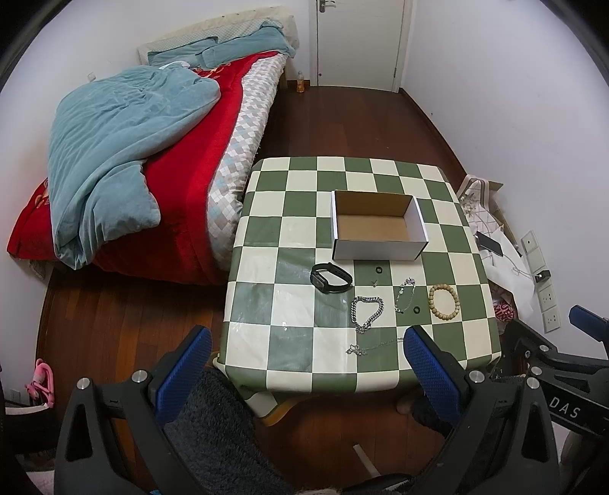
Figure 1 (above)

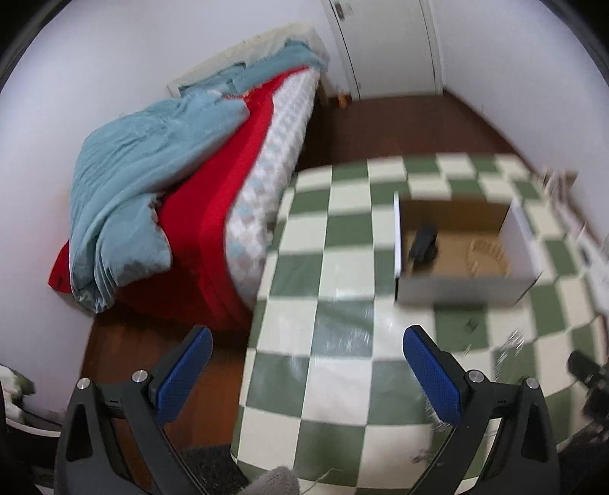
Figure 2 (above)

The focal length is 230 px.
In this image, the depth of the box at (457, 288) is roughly 21 centimeters.
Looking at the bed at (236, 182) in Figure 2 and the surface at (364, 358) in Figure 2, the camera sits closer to the surface at (364, 358) in Figure 2.
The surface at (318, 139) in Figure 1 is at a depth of 138 centimeters.
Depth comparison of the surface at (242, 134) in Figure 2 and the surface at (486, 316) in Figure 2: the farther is the surface at (242, 134) in Figure 2.
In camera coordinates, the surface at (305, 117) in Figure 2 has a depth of 82 centimeters.
